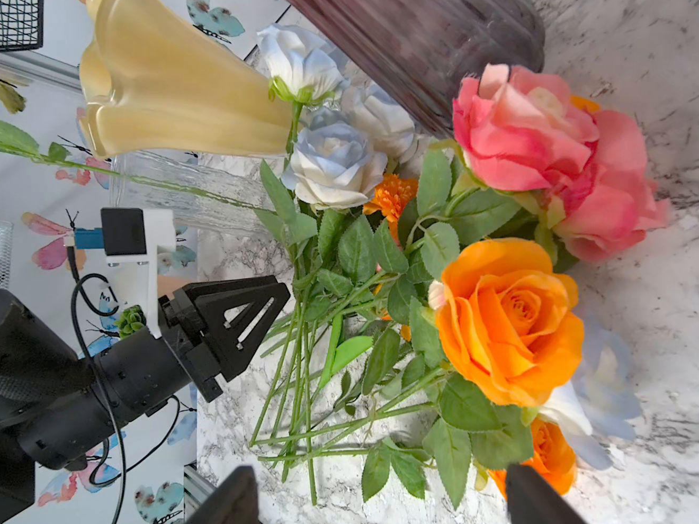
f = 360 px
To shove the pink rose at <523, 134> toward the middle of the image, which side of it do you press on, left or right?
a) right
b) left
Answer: a) right
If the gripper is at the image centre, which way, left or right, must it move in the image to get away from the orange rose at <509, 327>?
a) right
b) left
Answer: b) left
